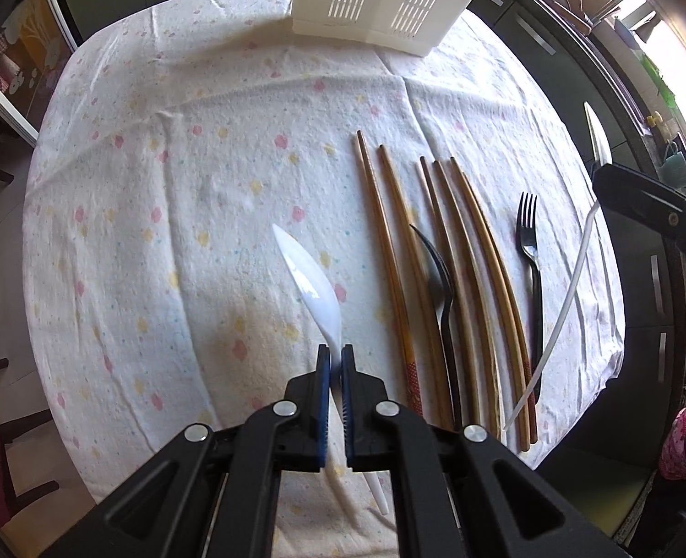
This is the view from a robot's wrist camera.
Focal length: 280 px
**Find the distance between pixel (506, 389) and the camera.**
6.7 inches

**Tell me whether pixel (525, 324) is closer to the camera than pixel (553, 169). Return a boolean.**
True

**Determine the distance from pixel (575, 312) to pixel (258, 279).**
10.9 inches

